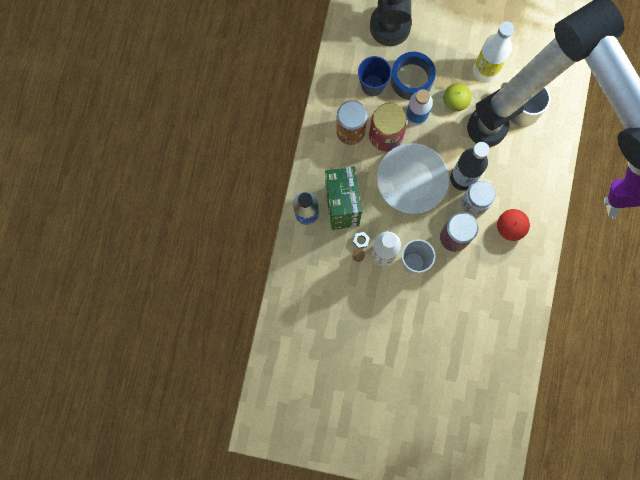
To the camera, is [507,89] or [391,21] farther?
[391,21]

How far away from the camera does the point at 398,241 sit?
1723 millimetres

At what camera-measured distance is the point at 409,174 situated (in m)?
1.882

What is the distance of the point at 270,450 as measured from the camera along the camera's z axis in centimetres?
178.3

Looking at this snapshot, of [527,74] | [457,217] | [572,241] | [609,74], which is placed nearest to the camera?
[609,74]

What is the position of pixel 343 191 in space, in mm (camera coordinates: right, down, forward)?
(49, -101, 1723)

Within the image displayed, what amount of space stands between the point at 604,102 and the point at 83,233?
5.855 ft

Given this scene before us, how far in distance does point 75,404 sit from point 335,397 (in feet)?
3.837

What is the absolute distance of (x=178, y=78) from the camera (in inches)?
110.77

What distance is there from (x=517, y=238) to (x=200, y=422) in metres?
1.277

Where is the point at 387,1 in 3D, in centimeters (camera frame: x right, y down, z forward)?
(14.3, -50.5, 176.0)

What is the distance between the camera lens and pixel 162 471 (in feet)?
8.497

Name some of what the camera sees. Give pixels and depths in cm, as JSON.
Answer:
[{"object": "box", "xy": [343, 198], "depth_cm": 172.0}, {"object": "jar", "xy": [478, 198], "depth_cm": 177.4}]

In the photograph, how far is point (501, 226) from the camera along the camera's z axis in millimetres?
1813

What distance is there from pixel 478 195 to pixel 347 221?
0.285m

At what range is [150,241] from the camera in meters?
2.717

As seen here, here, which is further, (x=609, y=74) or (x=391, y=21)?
(x=391, y=21)

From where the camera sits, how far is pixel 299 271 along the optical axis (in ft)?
6.070
